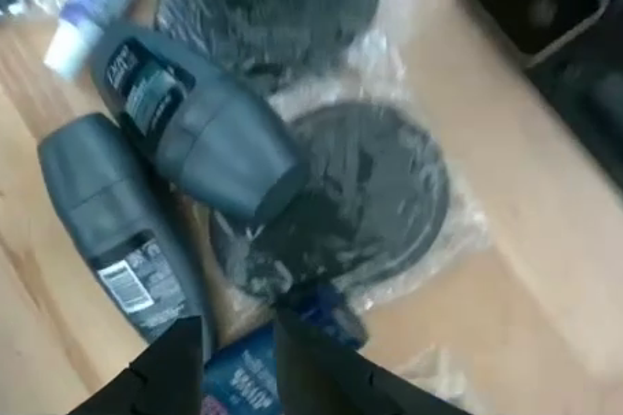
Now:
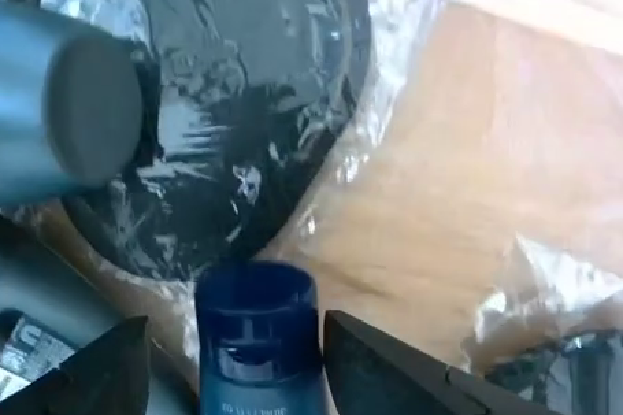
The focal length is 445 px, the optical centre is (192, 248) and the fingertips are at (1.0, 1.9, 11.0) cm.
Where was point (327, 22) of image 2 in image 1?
[419, 219]
